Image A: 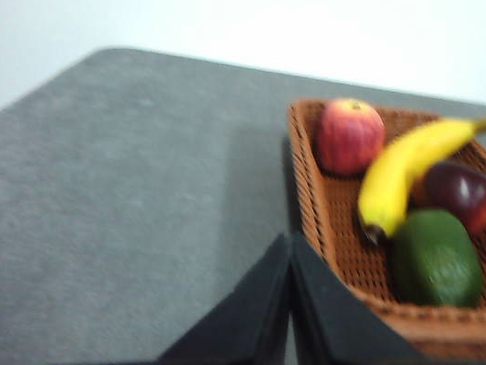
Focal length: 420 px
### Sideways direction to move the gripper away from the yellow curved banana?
left

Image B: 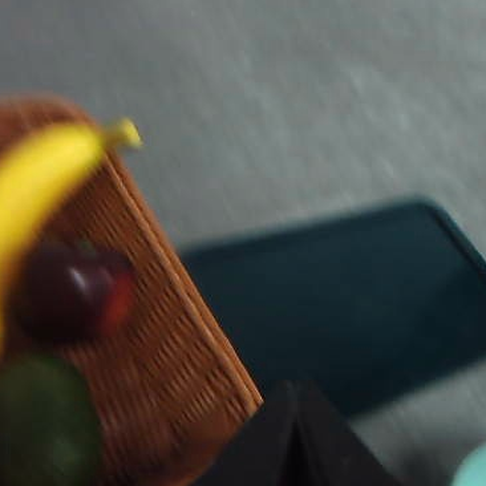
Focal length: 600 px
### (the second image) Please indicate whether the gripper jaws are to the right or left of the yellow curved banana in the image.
right

